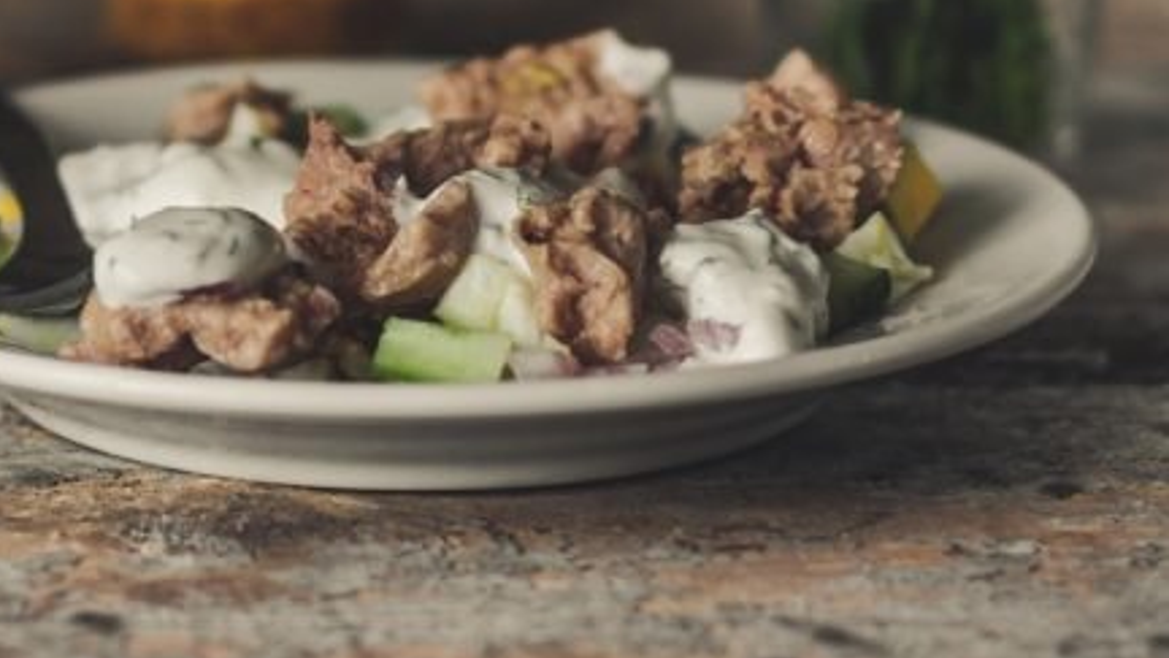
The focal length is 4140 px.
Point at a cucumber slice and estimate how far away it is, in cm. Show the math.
Position in the image: (437, 353)
Opposite edges: (372, 356), (510, 356)
Span in pixels = 510 - 372 = 138 px
Real span ≈ 2.3 cm
Depth = focal length × real span / span in pixels = 4140 × 2.3 / 138 = 69.0 cm
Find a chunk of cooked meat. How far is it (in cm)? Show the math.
Position in the image: (212, 329)
Opposite edges: (63, 350), (339, 312)
Span in pixels = √((339 - 63)² + (350 - 312)²) = 279 px
Real span ≈ 4.5 cm
Depth = focal length × real span / span in pixels = 4140 × 4.5 / 279 = 66.8 cm
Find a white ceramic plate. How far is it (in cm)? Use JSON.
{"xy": [385, 431], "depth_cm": 66.1}
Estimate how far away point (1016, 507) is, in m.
0.700
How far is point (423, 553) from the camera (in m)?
0.675
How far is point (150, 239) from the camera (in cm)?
67.5
